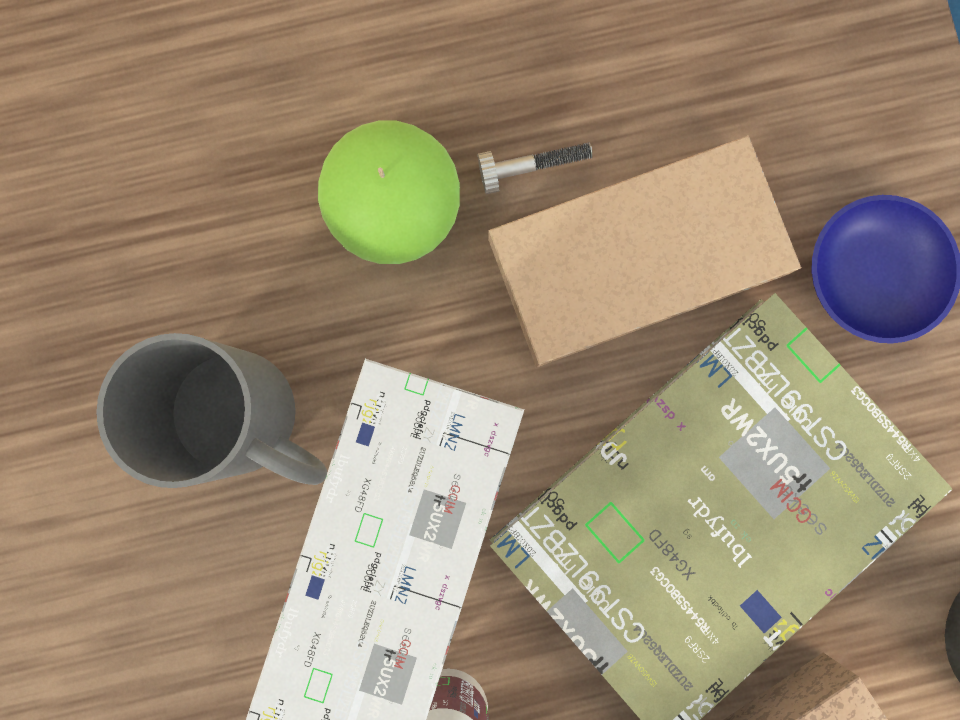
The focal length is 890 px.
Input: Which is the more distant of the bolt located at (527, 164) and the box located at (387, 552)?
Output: the bolt
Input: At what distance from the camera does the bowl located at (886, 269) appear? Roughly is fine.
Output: around 0.53 m
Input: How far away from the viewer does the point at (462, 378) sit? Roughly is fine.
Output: around 0.53 m
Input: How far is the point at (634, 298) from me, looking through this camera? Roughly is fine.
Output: around 0.50 m
